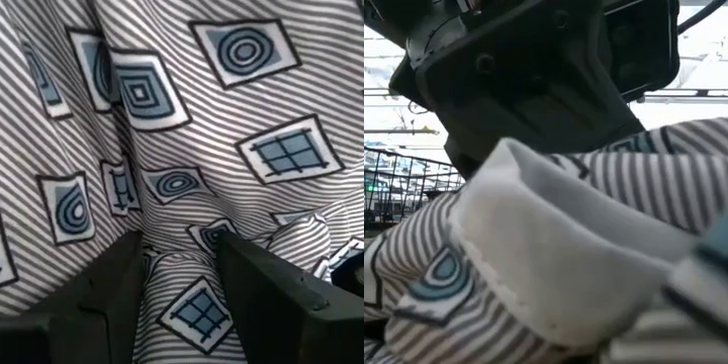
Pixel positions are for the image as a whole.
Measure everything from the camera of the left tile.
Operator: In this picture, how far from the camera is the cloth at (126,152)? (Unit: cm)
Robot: The cloth at (126,152) sits about 8.6cm away.
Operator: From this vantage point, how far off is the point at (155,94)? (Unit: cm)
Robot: The depth is 7.7cm.
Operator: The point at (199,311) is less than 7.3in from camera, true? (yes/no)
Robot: yes
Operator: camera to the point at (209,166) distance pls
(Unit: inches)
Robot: The camera is 3.4in from the point at (209,166).
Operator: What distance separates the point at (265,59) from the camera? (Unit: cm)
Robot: Approximately 8.1cm.
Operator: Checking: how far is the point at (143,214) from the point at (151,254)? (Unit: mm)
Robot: Looks like 13mm.
